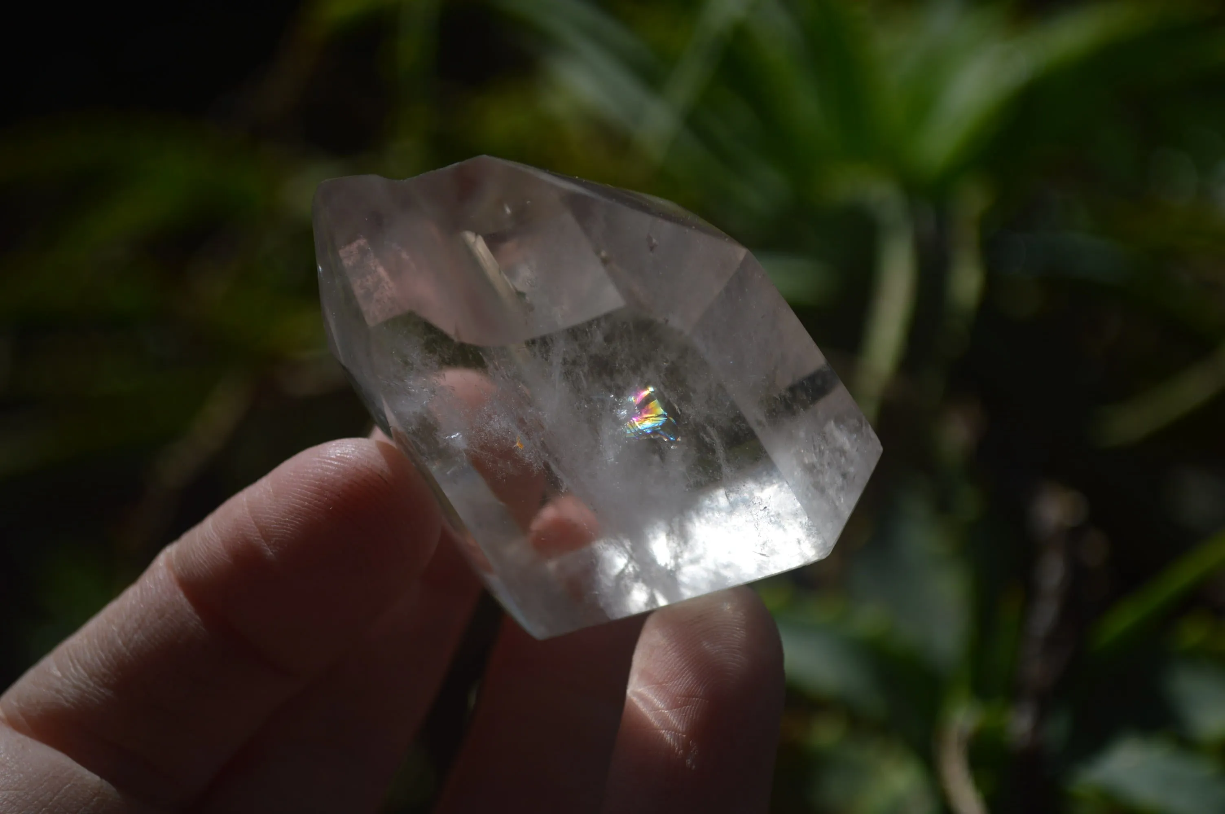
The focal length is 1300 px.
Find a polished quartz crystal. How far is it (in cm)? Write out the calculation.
Position in the image: (589, 387)
Edge pixels: (315, 201), (829, 548)
Size in pixels = √((829 - 315)² + (548 - 201)²) = 620 px
Real size ≈ 6.0 cm
Depth = focal length · real size / size in pixels = 1300 · 6.0 / 620 = 12.6 cm
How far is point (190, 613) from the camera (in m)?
0.135
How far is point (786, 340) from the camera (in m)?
0.124
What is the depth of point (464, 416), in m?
0.127
